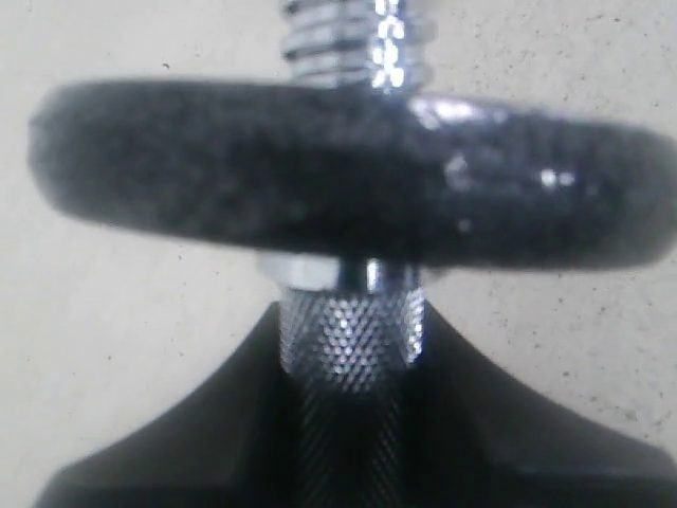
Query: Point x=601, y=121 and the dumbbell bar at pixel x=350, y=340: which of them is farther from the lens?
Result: Point x=601, y=121
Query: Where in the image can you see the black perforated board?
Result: Not found
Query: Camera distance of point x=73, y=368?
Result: 24.7 centimeters
